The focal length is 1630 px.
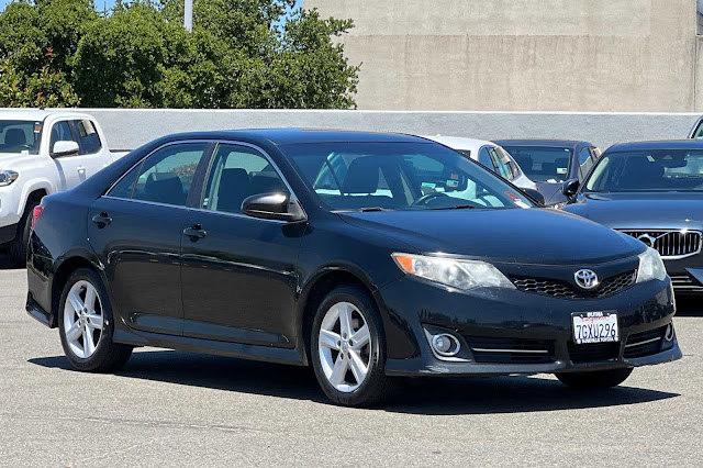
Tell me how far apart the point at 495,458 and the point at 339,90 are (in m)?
41.6

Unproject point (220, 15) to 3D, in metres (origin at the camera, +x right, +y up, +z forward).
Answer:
(-4.05, 6.73, 50.28)

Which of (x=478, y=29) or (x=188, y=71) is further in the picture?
(x=478, y=29)

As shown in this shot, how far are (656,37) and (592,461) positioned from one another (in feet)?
196

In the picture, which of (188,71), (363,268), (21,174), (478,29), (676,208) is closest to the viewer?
(363,268)

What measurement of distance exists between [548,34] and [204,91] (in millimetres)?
25009

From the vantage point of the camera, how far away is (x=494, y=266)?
815 cm

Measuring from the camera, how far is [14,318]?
44.3 feet

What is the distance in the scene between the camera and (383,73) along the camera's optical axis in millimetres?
66625

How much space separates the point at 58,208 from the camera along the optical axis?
10.6 m

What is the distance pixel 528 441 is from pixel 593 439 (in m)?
0.30

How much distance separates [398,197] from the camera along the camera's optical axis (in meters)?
9.18

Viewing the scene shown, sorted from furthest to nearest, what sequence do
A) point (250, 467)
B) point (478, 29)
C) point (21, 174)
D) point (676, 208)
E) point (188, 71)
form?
point (478, 29)
point (188, 71)
point (21, 174)
point (676, 208)
point (250, 467)

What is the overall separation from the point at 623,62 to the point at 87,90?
97.7 ft

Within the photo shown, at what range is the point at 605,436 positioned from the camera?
7.59 m

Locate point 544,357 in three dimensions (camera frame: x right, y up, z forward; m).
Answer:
(0.97, -0.62, 8.21)

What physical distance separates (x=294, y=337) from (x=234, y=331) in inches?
20.8

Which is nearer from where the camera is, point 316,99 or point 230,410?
point 230,410

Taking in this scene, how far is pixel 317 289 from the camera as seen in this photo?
870cm

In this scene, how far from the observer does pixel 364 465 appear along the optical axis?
6.95m

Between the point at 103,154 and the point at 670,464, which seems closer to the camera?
the point at 670,464

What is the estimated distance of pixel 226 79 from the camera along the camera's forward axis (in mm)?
46344

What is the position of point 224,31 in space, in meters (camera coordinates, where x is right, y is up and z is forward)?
(-3.95, 6.31, 50.69)
